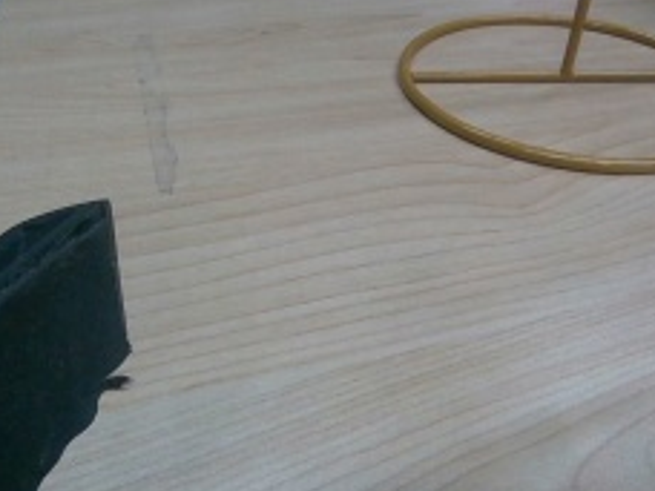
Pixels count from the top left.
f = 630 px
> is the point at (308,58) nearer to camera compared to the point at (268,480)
nope
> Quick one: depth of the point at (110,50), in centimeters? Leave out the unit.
32.1
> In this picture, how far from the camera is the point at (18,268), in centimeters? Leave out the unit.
7.1
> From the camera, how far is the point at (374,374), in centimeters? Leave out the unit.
16.0
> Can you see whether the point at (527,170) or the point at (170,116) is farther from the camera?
point at (170,116)
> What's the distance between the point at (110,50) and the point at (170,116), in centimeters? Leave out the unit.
8.5
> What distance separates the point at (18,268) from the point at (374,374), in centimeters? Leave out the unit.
10.5
